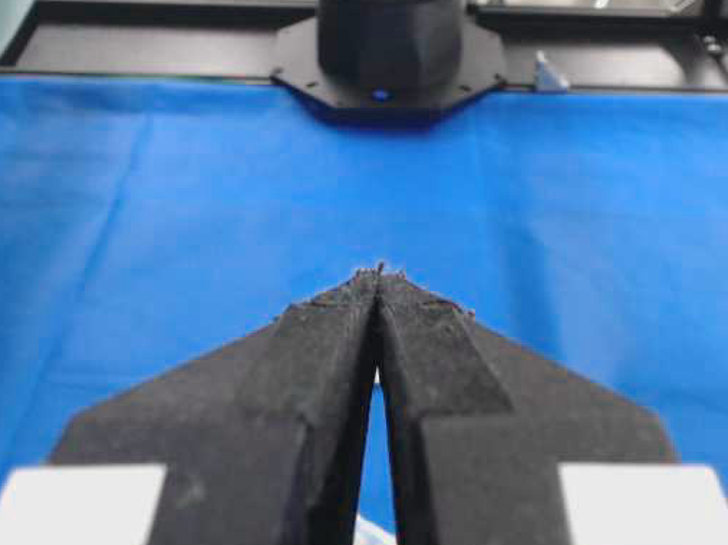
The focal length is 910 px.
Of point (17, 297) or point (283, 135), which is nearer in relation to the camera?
point (17, 297)

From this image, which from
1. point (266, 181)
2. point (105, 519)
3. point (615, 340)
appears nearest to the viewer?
point (105, 519)

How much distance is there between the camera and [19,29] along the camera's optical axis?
90.2 centimetres

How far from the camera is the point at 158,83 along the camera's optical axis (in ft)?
2.696

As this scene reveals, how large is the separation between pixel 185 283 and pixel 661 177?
39.1cm

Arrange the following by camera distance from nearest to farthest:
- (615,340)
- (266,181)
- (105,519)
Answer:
(105,519)
(615,340)
(266,181)

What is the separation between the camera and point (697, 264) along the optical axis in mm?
636

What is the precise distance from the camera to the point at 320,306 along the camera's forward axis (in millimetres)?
139

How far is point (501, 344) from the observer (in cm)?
12.0

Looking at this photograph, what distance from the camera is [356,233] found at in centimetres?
66.2

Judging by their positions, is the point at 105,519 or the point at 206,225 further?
the point at 206,225

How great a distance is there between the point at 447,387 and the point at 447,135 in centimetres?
70.0

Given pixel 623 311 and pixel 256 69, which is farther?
pixel 256 69

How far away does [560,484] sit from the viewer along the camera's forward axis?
0.284ft

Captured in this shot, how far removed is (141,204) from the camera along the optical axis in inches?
27.16

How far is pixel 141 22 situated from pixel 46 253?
1.338 feet

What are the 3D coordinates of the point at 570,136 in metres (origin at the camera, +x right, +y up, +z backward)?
(0.179, 0.118, -0.789)

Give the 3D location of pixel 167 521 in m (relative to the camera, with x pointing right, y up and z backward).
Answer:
(-0.017, -0.022, -0.079)

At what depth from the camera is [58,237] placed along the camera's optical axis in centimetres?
65.1

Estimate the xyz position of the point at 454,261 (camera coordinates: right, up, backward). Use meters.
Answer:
(0.063, 0.007, -0.634)

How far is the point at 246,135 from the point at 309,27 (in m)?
0.179

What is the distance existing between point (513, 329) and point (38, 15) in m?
0.652

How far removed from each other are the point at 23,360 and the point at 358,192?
281mm
